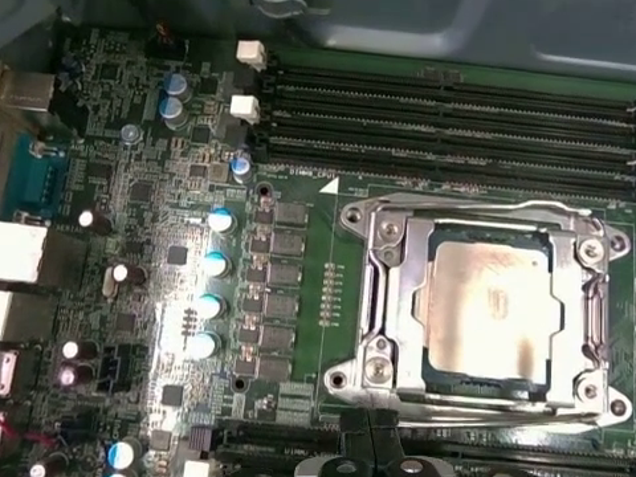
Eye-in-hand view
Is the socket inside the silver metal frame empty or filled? Filled
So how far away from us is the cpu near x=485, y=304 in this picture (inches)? about 6.7 in
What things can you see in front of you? Green circuit board, CPU in metal frame, memory slots, capacitors, ports, gripper tips
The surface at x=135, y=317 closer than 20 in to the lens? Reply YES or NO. YES
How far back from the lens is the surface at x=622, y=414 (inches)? about 6.7 in
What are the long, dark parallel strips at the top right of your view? Memory (DIMM) slots
